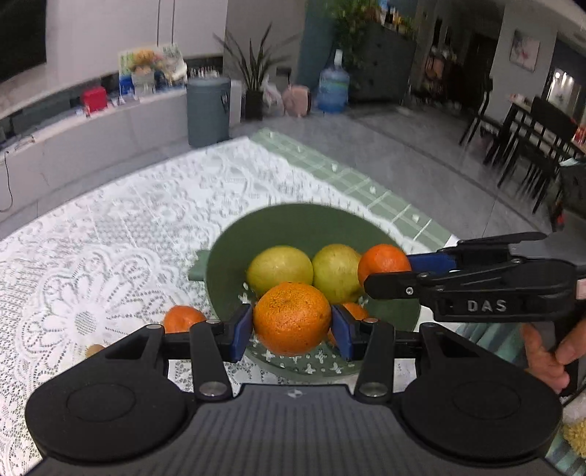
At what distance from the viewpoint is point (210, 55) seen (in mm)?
1492

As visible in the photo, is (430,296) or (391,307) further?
(391,307)

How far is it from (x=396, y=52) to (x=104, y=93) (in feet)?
9.44

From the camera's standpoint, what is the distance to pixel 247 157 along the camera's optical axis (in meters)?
0.54

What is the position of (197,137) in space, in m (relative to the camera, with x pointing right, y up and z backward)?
(-0.554, 0.610, -1.414)

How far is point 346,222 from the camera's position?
309 mm

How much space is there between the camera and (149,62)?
1.19m

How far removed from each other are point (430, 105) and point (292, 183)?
15.047 feet

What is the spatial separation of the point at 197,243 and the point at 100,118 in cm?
128.8

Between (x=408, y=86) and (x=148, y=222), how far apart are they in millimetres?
3736

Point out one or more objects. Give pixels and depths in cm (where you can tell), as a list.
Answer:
- large orange [292, 318]: 13.7 cm
- green bowl [278, 223]: 30.0 cm
- lace tablecloth [110, 238]

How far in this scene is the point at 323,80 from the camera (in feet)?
6.79

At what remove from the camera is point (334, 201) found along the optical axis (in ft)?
1.52

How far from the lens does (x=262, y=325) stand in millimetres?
140

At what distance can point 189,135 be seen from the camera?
56.39 inches

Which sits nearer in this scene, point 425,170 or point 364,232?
point 364,232

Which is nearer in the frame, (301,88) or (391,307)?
(391,307)

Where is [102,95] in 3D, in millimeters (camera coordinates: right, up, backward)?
(-1057, 825, -1062)
